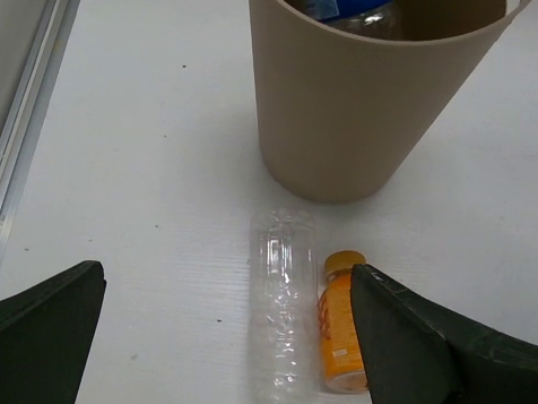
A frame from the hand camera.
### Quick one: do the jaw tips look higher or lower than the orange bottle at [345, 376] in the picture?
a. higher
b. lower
a

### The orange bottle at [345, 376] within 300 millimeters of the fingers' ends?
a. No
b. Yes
b

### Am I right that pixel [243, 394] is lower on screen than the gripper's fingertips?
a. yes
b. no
a

